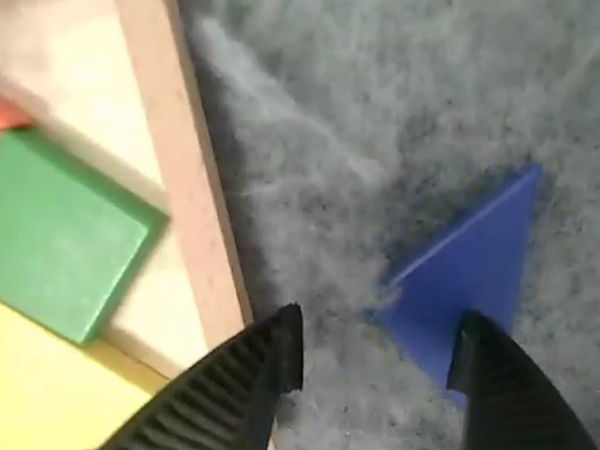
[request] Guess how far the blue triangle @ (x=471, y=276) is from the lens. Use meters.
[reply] 0.124
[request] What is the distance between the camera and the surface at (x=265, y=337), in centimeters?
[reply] 11.4
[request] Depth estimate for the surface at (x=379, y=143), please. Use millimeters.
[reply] 121
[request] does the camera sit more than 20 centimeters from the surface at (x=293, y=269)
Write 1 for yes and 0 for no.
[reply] 0
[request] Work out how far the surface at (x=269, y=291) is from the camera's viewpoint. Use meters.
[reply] 0.133
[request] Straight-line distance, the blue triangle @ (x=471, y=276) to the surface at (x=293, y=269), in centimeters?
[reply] 4.2
